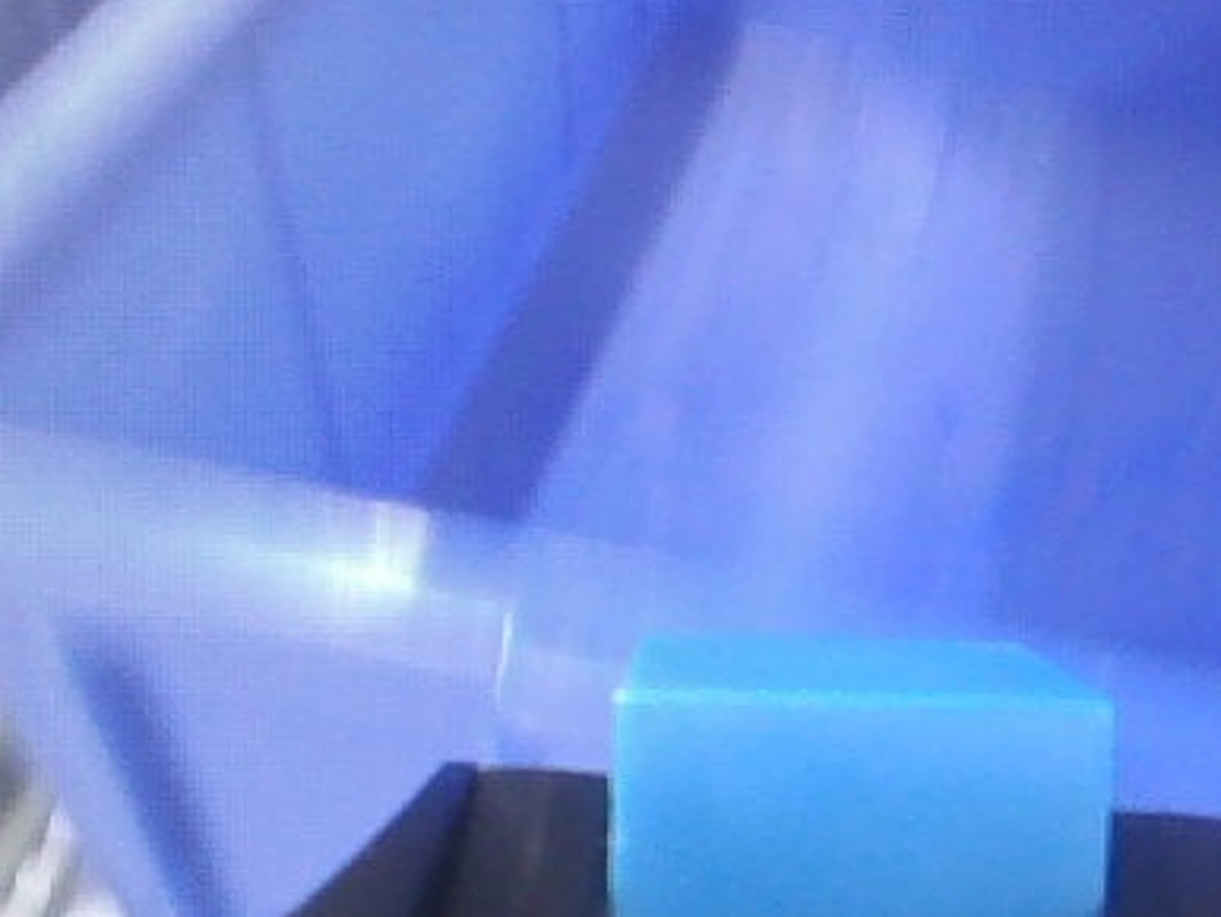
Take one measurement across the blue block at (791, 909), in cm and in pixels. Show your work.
Actual span ≈ 3.1 cm
Edges: (618, 909), (1099, 909)
Apparent span = 1099 - 618 = 481 px
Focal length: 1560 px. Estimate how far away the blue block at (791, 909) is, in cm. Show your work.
Distance from the camera = focal length * actual span / apparent span = 1560 * 3.1 / 481 = 10.1 cm
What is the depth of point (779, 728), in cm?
9.9
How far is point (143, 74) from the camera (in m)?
0.286
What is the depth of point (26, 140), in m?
0.268
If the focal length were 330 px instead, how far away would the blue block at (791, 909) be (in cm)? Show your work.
Distance from the camera = focal length * actual span / apparent span = 330 * 3.1 / 481 = 2.1 cm
